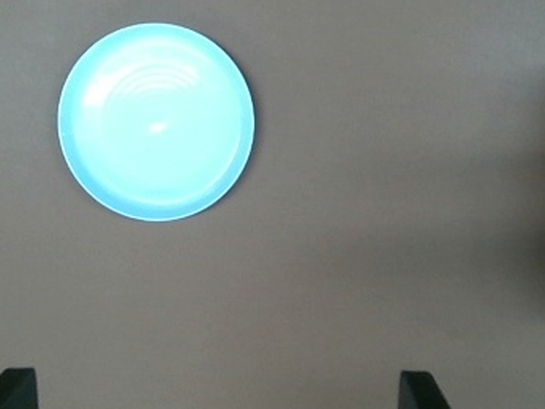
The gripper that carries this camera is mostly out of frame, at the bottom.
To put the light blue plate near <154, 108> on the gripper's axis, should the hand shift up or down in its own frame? up
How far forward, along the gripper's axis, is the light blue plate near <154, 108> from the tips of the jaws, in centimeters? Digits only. 43.1
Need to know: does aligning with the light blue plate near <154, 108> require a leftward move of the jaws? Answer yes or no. yes
